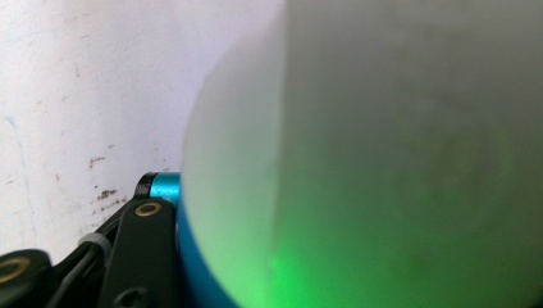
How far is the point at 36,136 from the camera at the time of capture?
0.26 m

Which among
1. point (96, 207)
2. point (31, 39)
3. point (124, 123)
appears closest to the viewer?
point (96, 207)

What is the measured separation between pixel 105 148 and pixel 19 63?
131mm

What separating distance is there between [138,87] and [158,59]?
35 mm

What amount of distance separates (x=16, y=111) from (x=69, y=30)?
0.319ft

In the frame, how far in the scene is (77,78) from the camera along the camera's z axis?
0.27m

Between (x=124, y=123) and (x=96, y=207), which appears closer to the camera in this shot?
(x=96, y=207)

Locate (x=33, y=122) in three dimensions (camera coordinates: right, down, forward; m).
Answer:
(-0.223, -0.030, 0.258)

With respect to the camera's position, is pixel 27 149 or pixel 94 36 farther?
pixel 94 36

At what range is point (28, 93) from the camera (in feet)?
0.88

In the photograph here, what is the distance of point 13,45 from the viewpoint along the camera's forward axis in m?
0.28

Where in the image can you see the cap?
(384,154)

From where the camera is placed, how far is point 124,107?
0.870 feet

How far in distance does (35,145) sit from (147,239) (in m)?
0.27

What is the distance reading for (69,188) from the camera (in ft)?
0.80

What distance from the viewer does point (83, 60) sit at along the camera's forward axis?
0.911 feet

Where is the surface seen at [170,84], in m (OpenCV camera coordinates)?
(-0.099, -0.069, 0.273)

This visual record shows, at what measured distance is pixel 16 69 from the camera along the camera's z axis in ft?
0.90
